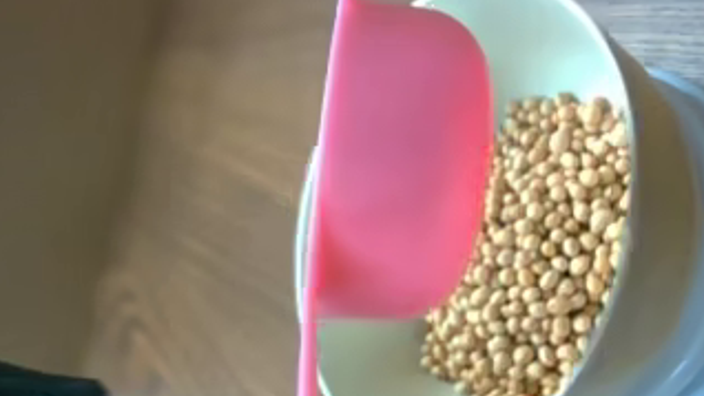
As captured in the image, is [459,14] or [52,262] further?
[52,262]

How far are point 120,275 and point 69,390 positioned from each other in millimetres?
556

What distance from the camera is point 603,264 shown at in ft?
0.802

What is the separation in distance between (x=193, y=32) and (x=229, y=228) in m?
0.280

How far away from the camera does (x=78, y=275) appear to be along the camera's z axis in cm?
97.9

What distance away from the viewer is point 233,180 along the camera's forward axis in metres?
0.643

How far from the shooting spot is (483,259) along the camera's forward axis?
28.2cm

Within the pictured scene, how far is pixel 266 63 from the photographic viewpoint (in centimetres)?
62.7

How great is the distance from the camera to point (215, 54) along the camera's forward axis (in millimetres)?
735

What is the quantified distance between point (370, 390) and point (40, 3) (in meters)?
0.764

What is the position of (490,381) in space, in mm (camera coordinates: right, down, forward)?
(52, 70, 270)

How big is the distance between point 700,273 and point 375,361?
128mm

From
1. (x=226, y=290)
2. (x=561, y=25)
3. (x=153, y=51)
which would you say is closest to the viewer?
(x=561, y=25)

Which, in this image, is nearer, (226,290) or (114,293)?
(226,290)

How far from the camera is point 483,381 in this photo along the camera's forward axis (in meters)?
0.272

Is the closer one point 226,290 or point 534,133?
point 534,133

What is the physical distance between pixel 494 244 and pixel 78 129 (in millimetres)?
776

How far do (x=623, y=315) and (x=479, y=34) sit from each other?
0.126 m

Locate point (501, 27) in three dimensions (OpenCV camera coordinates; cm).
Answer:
(5.3, -6.0, 26.4)

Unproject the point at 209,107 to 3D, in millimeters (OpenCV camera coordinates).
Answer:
(-144, -90, 728)

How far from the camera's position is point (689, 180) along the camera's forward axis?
0.220 metres

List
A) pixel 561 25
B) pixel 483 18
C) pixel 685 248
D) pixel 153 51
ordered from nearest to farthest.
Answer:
pixel 685 248 < pixel 561 25 < pixel 483 18 < pixel 153 51

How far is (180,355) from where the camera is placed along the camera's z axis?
2.230 feet
